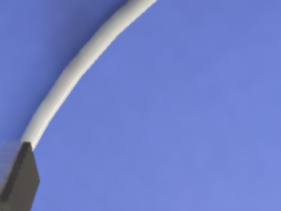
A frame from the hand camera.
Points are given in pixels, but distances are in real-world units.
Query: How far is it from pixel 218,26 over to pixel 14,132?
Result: Roughly 82 mm.
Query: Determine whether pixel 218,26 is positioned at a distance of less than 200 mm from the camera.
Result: Yep.
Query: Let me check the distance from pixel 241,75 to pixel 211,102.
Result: Roughly 16 mm.
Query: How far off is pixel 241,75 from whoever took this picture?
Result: Roughly 174 mm.
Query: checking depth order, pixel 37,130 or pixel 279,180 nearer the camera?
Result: Pixel 37,130.
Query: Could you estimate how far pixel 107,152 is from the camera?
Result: Roughly 176 mm.
